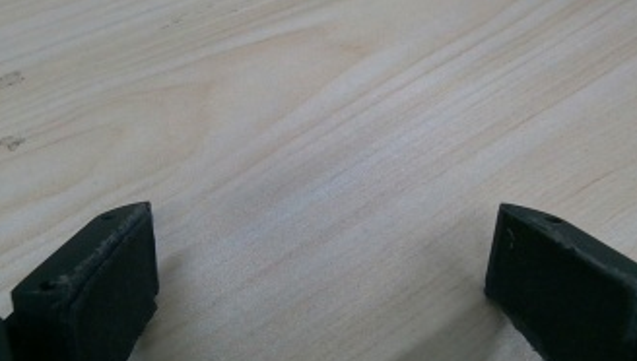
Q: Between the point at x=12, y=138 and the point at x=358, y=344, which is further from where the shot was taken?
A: The point at x=12, y=138
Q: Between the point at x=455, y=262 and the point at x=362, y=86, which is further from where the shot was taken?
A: The point at x=362, y=86
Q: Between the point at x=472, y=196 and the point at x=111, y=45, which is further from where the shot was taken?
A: The point at x=111, y=45
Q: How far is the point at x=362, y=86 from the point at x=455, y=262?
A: About 63mm
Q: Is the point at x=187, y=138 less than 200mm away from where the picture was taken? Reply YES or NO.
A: YES
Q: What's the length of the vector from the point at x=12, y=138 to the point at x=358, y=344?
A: About 117mm
